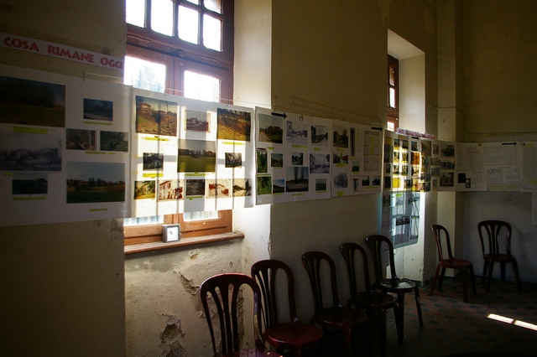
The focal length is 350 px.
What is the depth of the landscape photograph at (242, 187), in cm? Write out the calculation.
Endpoints: (232, 187), (251, 187)
Actual size ≈ 14.9 cm
Size in pixels = 251 - 232 = 19 px
Depth = focal length * actual size / size in pixels = 350 * 14.9 / 19 = 274.5 cm
